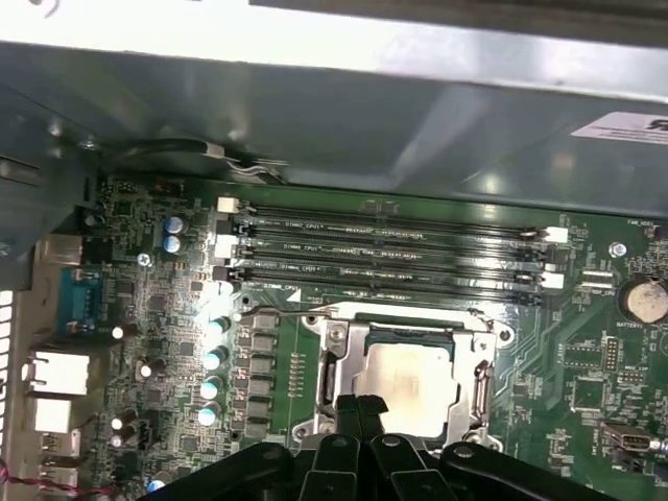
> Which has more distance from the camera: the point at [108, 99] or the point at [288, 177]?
the point at [288, 177]
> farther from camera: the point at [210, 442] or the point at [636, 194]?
the point at [210, 442]
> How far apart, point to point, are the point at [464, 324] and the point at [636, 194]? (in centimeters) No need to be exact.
9cm
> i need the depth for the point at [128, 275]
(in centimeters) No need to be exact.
20cm
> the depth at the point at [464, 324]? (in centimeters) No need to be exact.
20cm
